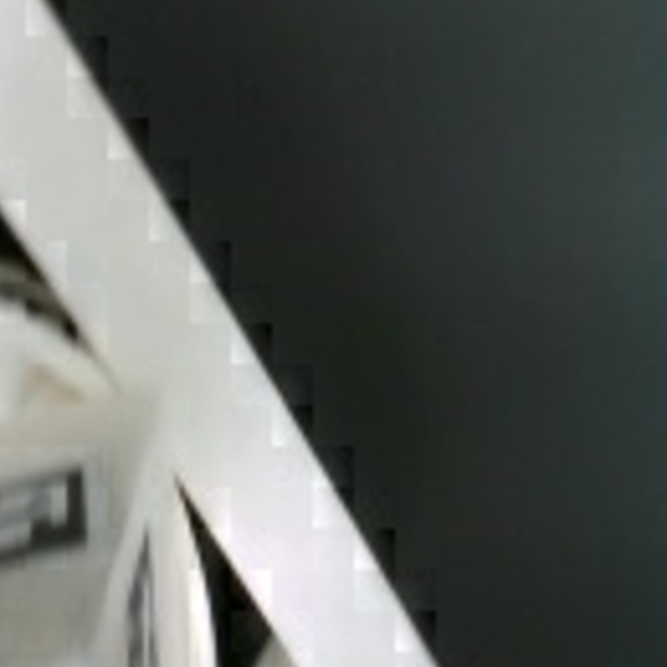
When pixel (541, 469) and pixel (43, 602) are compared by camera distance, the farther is pixel (541, 469).
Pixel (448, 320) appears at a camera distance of 20.2 centimetres.
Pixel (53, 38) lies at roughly 13.9 centimetres from the camera.
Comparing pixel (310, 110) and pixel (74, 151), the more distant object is pixel (310, 110).
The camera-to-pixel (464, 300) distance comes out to 20.3 centimetres.
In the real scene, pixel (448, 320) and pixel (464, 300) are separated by 0.5 centimetres, point to point.
